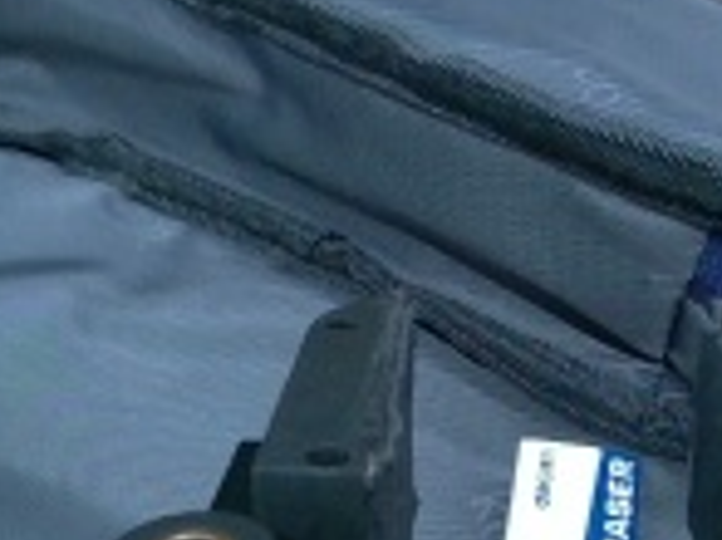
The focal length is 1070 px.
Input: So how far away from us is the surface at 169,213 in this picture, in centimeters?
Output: 19.7 centimeters
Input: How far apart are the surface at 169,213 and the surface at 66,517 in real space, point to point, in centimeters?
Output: 6.2 centimeters
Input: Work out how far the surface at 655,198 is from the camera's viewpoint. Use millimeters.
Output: 146 millimeters
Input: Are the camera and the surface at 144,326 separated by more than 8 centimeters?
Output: Yes
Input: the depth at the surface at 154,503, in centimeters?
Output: 15.8 centimeters
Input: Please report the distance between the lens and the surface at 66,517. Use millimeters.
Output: 155 millimeters
